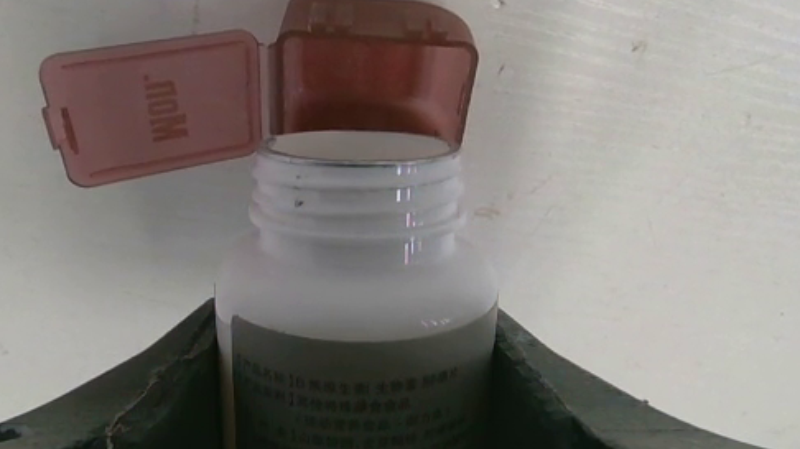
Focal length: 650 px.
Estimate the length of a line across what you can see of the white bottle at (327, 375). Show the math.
Physical size ≈ 4.5 cm
Endpoints: (223, 375), (488, 375)
Size in the image = 488 − 223 = 265 px
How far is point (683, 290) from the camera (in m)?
0.193
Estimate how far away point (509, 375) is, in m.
0.103
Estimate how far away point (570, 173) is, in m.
0.165
